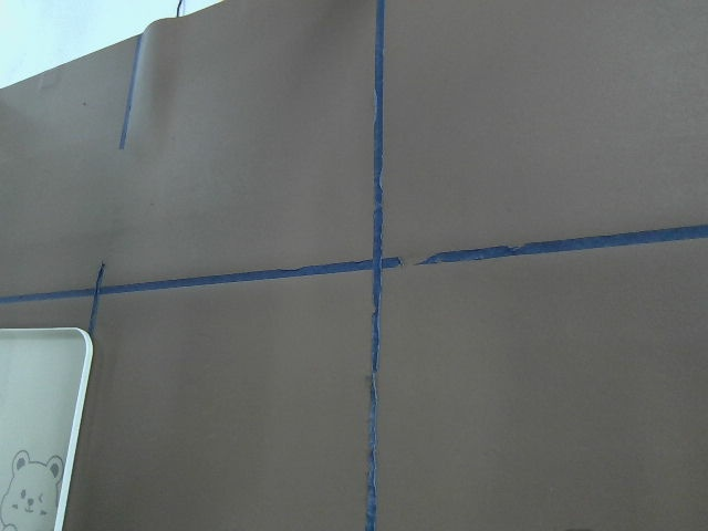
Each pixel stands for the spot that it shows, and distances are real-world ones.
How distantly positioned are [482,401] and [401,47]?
0.375 metres

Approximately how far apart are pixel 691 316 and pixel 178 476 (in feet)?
1.636

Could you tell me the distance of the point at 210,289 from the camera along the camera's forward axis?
58.4 centimetres

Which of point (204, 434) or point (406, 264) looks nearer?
point (406, 264)

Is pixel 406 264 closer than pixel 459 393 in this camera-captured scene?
No

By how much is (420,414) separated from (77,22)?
103.8cm

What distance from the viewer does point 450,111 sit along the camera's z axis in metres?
0.505

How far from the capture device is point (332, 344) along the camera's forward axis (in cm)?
49.8

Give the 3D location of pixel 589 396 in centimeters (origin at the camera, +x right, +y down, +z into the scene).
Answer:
(17.8, 10.1, 39.0)

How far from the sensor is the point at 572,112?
1.480ft

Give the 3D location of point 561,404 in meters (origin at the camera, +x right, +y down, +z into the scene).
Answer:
(0.160, 0.109, 0.396)

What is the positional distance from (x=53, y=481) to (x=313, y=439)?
36.3cm

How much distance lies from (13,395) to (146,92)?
1.492 feet

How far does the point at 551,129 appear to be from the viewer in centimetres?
45.5

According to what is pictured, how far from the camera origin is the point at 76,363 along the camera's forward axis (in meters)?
0.647

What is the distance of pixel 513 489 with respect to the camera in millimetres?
396

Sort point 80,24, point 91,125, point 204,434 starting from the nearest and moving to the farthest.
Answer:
point 204,434 → point 91,125 → point 80,24

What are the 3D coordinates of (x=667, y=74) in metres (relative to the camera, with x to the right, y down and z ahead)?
(0.259, -0.157, 0.423)

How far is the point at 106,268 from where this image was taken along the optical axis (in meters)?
0.673

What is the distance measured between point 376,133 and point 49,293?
515mm

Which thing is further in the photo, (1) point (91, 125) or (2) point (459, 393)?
(1) point (91, 125)

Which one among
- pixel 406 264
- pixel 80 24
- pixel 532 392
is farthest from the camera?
pixel 80 24

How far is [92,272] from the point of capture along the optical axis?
0.682 m
